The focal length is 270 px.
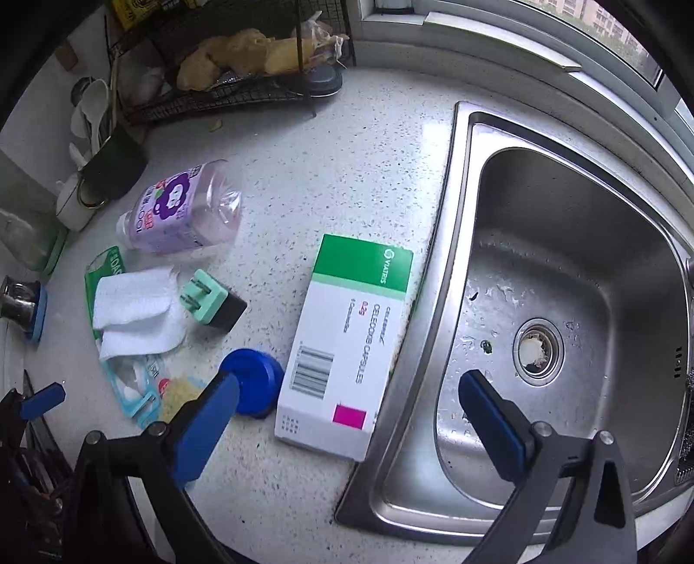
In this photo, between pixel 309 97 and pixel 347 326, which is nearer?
pixel 347 326

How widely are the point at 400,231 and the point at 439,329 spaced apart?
0.077m

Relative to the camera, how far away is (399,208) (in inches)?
7.74

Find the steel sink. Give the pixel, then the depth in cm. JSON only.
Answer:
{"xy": [564, 313], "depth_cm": 33.8}

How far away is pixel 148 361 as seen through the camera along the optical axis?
177 millimetres

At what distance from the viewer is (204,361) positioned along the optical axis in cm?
17.7

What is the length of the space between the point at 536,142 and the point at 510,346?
28.7 cm

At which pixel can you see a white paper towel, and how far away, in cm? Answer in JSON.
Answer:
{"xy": [135, 313], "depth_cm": 16.3}

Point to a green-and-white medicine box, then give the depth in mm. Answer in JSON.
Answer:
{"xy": [351, 343], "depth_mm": 144}

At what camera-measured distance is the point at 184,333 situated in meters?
0.185

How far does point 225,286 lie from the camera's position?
18.5 centimetres

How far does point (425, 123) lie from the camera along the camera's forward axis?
224 mm

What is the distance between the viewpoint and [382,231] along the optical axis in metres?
0.192

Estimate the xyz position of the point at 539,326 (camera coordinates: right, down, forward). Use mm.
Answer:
(302, 51, 341)

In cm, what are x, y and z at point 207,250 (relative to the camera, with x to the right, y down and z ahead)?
(-12.5, -3.9, 20.6)

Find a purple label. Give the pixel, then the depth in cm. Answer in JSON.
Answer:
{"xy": [182, 213], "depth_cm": 15.7}

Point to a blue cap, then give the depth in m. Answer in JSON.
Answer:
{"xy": [252, 386], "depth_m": 0.149}

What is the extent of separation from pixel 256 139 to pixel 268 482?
32.2cm

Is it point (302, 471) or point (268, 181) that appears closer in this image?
point (302, 471)

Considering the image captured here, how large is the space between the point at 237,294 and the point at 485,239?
35.8 centimetres

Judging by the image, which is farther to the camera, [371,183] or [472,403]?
[371,183]

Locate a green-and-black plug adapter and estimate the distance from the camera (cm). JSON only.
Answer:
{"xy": [213, 304], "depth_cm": 15.1}

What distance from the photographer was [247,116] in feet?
0.847
